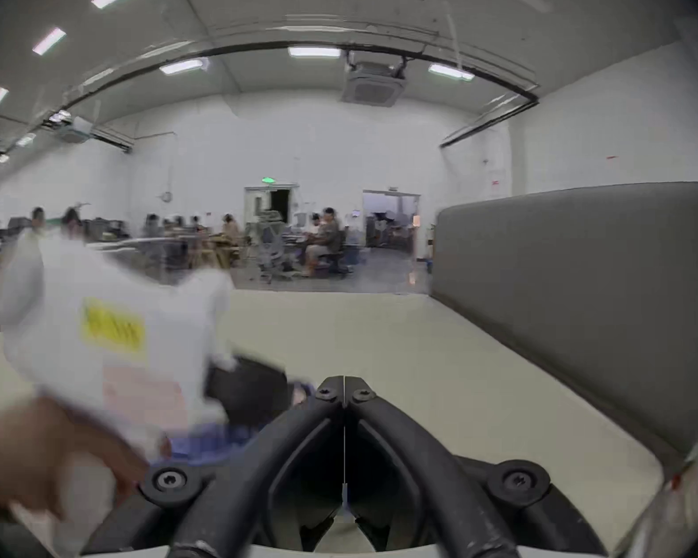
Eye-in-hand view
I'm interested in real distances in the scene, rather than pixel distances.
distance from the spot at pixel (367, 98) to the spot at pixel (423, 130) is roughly 387.9 cm
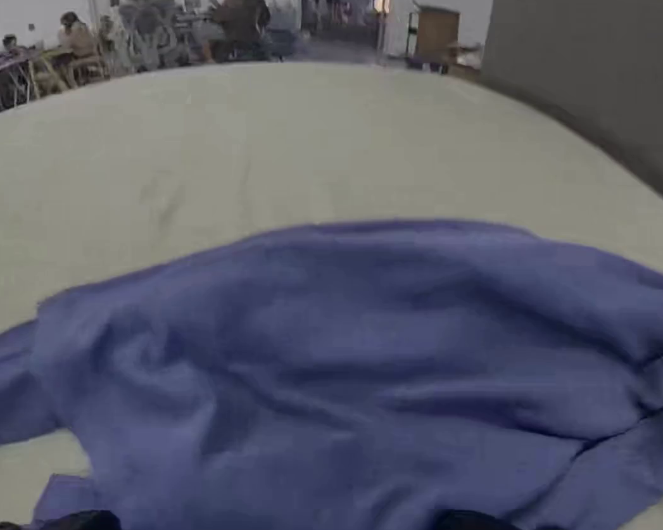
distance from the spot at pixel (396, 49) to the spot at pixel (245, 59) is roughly 369.3 cm
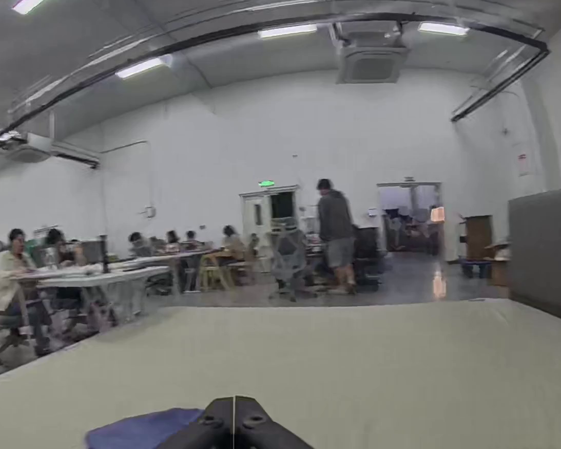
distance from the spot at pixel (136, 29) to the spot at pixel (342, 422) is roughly 625.2 cm
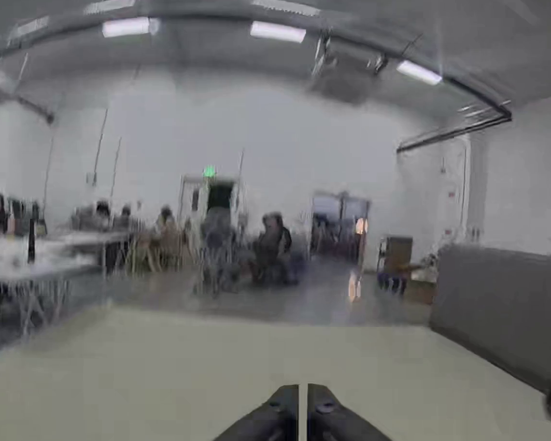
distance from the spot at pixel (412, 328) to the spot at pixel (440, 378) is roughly 61.4 cm
